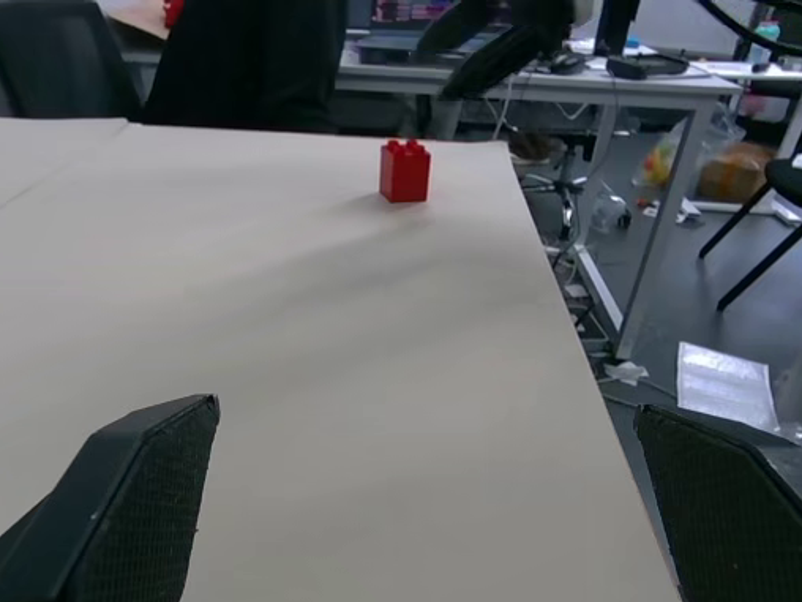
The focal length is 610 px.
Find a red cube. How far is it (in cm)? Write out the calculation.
Location: (404, 169)
Edges: (404, 139), (404, 203)
Apparent size = 203 - 139 = 64 px
True size ≈ 5.2 cm
Distance from the camera = focal length × true size / apparent size = 610 × 5.2 / 64 = 49.6 cm
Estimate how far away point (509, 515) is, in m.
0.226
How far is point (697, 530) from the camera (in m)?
0.083
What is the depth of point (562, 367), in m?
0.314
